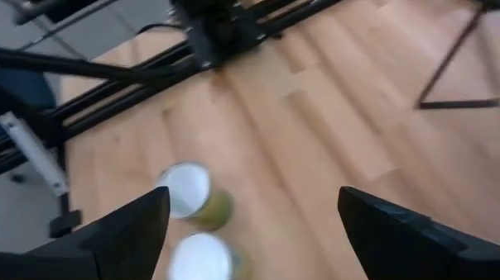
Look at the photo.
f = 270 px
Laterally, the silvery-topped can @ (200, 201) lies away from the gripper tips by 4.6 cm to the left.
The remaining forward travel before the fingers are even with the silvery-topped can @ (200, 201) is 15.2 cm.
